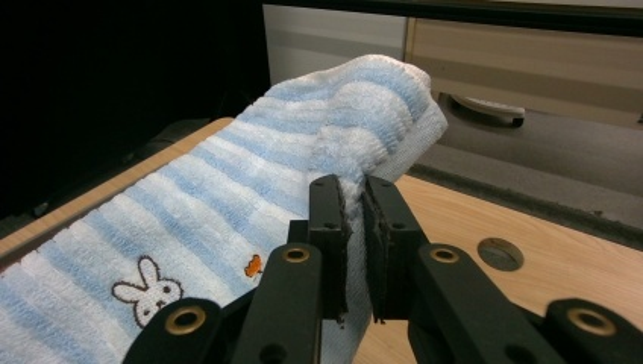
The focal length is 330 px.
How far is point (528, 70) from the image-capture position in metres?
1.142

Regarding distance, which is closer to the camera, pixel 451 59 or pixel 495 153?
pixel 451 59

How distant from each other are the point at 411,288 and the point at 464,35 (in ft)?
4.413

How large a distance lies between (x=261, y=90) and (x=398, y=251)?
1.534 metres

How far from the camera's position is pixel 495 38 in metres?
1.147

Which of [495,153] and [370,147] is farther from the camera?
[495,153]

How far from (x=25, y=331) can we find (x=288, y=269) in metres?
0.085

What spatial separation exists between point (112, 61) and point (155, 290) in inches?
62.49

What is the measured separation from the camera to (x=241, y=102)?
5.093 ft

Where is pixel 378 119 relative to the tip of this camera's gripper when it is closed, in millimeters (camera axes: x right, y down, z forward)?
(15, -33, 27)

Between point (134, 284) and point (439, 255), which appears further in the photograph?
point (134, 284)

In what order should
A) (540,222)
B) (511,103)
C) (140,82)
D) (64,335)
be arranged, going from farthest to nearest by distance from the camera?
(140,82) → (511,103) → (540,222) → (64,335)

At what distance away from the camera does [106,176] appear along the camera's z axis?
1527 mm

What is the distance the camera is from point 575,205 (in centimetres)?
123.7

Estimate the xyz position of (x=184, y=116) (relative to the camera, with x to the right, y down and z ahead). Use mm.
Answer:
(-744, -357, 1792)

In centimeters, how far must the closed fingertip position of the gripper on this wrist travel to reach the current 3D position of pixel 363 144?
3.1

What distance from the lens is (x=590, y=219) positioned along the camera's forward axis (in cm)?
118.1

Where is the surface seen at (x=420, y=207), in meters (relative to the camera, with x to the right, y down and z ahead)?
(0.134, 0.034, 0.442)

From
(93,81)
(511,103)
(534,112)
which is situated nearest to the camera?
(511,103)

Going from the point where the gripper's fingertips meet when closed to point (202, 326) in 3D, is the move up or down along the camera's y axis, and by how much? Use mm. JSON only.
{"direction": "down", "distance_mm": 17}

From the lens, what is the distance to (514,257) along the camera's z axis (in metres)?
0.372

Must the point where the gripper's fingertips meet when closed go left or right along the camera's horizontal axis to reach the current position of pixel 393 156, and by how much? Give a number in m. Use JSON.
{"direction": "right", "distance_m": 0.023}

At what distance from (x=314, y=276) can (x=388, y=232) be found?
2.4cm

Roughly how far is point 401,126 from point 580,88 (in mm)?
1289

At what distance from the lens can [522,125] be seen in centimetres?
169.4

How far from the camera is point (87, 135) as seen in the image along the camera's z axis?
54.50 inches

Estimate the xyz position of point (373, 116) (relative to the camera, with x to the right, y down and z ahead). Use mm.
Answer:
(23, -28, 141)
